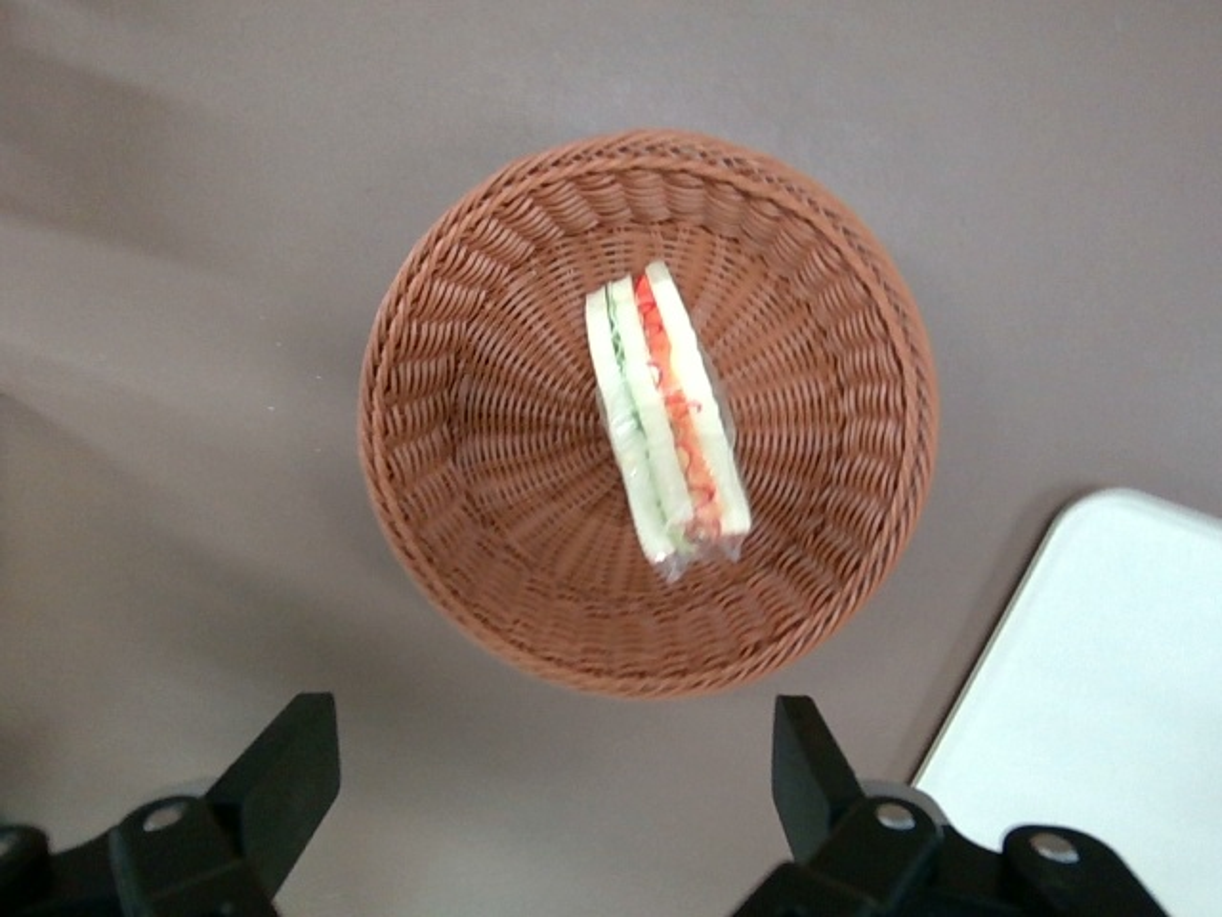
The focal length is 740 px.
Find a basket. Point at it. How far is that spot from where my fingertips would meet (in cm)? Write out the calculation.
Where the fingertips would meet: pixel (561, 705), depth ≈ 16.3 cm
Basket: pixel (438, 383), depth ≈ 41.0 cm
Forward = object depth - fingertip depth = 41.0 - 16.3 = 24.7 cm
Right of the fingertips ≈ -8.6 cm
Down from the fingertips ≈ -10.0 cm
Straight-line distance = √(forward² + right² + down²) = √(24.7² + (-8.6)² + (-10.0)²) = 28.0 cm
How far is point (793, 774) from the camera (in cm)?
12.9
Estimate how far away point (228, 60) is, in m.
0.390
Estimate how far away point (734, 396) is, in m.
0.404
